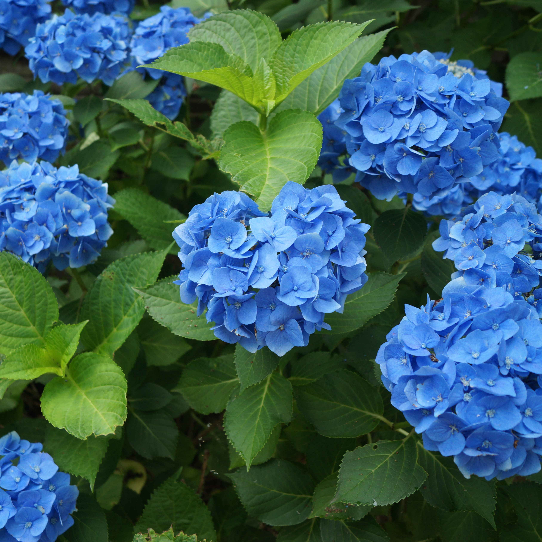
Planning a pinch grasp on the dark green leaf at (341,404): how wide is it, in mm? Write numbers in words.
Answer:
eighty millimetres
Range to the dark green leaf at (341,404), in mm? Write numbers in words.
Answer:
six hundred forty-nine millimetres
